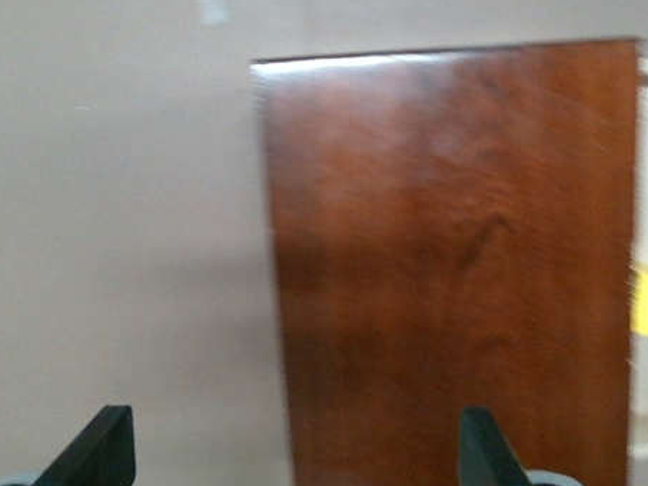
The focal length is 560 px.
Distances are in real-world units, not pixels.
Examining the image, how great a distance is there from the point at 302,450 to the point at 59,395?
0.353 metres

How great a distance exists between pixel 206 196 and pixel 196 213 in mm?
21

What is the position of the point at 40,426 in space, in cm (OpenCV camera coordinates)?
(-32.0, 20.7, 63.4)

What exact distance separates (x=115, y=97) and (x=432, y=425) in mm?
432

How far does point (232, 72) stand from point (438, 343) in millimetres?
340

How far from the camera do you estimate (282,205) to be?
0.373 meters

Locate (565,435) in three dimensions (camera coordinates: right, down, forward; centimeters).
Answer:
(18.0, 14.3, 41.3)

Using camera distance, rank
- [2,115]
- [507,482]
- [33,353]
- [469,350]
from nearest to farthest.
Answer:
[507,482]
[469,350]
[2,115]
[33,353]

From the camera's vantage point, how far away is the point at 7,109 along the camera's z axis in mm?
560

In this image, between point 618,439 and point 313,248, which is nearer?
point 313,248

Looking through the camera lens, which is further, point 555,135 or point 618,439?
point 618,439

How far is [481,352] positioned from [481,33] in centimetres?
33.2

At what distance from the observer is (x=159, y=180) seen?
0.578m

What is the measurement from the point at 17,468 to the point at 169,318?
256mm

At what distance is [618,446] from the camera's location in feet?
1.366

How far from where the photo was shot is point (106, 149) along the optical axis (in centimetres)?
57.0

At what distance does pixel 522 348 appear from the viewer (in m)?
0.397

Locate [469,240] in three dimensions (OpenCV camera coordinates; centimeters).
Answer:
(10.0, -0.2, 38.0)

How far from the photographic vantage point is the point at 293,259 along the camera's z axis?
381mm

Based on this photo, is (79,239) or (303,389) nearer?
(303,389)

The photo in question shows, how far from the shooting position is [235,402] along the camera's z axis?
24.87 inches

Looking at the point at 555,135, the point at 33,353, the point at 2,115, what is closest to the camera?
the point at 555,135

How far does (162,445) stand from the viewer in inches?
25.25
